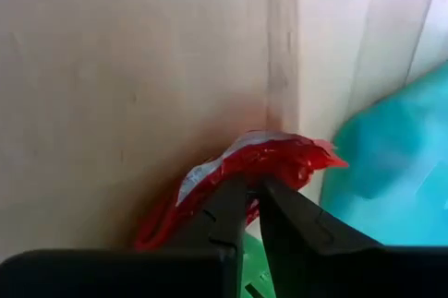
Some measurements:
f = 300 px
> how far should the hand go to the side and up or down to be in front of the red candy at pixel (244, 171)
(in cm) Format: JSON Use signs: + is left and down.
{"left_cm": 0.5, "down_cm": -0.8}
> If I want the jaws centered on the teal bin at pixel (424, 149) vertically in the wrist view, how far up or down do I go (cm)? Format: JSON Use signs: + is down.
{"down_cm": -0.3}
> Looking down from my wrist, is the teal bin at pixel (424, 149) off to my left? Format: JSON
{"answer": false}
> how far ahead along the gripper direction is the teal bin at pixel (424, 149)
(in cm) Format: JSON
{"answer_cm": 3.0}
